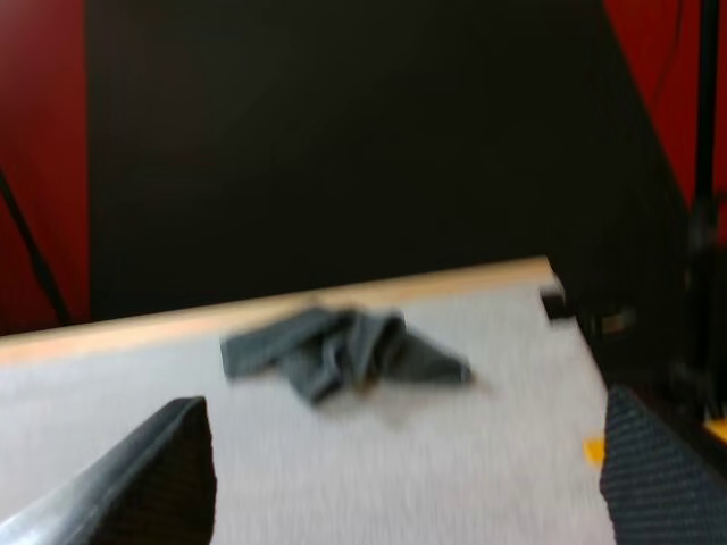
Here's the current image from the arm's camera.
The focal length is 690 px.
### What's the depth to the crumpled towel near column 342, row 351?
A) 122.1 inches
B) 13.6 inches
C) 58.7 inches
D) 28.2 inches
D)

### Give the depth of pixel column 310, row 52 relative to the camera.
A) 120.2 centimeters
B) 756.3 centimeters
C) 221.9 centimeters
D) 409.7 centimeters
A)

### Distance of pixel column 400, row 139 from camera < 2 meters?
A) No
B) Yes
B)

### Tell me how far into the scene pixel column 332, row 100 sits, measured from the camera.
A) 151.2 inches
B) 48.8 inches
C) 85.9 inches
B)

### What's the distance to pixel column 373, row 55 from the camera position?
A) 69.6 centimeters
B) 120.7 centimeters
B)

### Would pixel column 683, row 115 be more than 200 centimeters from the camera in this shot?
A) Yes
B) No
B)

